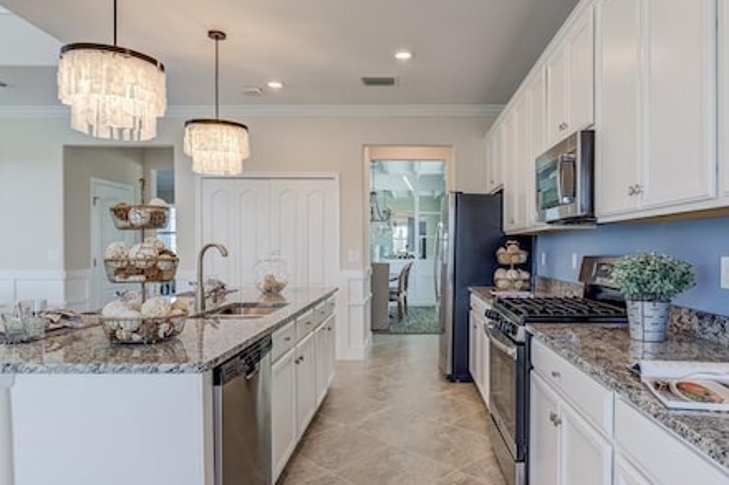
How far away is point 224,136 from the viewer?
139 inches

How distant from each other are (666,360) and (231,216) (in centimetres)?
484

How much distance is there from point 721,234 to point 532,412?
3.60ft

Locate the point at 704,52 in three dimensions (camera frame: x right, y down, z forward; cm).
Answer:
(103, -58, 135)

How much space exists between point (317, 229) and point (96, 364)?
3923 mm

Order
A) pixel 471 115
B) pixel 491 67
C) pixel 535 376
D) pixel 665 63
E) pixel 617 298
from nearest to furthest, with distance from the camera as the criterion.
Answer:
pixel 665 63 → pixel 535 376 → pixel 617 298 → pixel 491 67 → pixel 471 115

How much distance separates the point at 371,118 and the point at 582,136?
11.3 feet

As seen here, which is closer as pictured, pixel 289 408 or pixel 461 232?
pixel 289 408

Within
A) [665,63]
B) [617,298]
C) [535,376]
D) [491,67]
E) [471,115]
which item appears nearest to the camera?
[665,63]

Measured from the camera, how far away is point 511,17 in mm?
3155

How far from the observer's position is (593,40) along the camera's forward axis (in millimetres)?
2164

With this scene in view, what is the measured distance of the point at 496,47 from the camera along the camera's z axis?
3.63m

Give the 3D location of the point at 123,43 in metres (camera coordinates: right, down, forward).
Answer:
(-1.83, -1.52, 3.87)

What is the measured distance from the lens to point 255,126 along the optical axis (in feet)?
18.2

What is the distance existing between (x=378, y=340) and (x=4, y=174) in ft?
15.7

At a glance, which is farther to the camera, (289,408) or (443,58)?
(443,58)

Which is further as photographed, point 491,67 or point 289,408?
point 491,67

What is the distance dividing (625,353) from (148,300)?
1806 mm

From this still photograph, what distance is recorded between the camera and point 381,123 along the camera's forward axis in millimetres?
5377

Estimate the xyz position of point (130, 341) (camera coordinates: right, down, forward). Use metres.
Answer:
(-0.88, 0.38, 1.86)

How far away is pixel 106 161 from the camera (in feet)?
22.0

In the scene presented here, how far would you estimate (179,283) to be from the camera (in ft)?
19.3

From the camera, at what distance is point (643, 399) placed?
1126 millimetres
